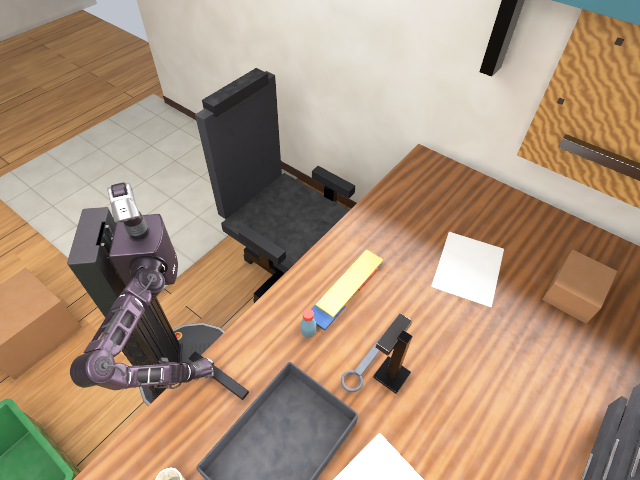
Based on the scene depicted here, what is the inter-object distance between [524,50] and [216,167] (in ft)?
4.901

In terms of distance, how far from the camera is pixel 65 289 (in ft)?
9.438

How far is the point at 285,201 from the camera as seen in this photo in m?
2.651

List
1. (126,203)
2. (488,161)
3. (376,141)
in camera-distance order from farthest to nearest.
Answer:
(376,141), (488,161), (126,203)

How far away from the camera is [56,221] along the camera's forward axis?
322.7 cm

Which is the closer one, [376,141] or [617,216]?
[617,216]

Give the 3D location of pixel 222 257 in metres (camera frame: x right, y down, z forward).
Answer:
(-0.660, 0.118, 3.058)

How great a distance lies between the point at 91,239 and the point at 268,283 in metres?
1.428

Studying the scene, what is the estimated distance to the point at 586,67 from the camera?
5.716ft

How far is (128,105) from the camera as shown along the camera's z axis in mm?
4147

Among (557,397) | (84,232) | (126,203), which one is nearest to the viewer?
(126,203)

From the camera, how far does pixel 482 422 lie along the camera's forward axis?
1.542 meters

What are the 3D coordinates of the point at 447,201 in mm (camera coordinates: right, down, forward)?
(623, -188, 2210)

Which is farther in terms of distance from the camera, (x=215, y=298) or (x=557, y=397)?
(x=215, y=298)

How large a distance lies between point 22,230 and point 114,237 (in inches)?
87.44

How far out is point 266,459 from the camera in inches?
57.08

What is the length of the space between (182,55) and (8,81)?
6.897 feet

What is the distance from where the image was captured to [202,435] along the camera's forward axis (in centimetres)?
150.1

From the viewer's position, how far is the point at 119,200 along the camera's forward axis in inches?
50.85

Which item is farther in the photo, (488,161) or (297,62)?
(297,62)

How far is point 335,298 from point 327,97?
4.958 feet

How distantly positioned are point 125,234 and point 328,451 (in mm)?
971

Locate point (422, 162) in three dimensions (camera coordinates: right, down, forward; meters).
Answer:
(0.542, -0.410, 2.390)
